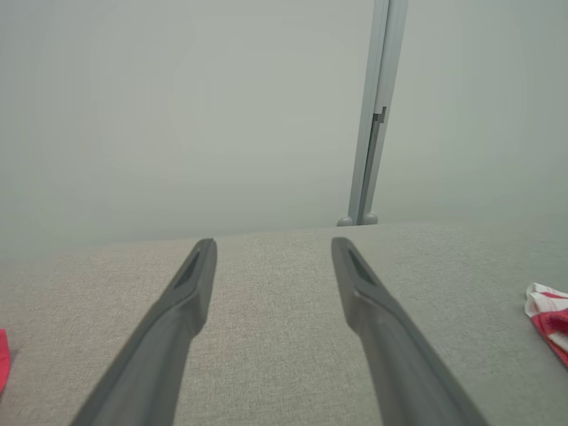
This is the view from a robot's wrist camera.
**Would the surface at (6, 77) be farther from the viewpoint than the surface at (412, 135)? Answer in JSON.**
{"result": false}

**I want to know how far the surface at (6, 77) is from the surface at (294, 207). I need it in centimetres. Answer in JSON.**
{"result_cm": 61.8}

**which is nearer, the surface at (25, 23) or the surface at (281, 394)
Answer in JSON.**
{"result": "surface at (281, 394)"}

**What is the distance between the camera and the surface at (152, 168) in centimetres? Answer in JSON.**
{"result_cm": 62.4}

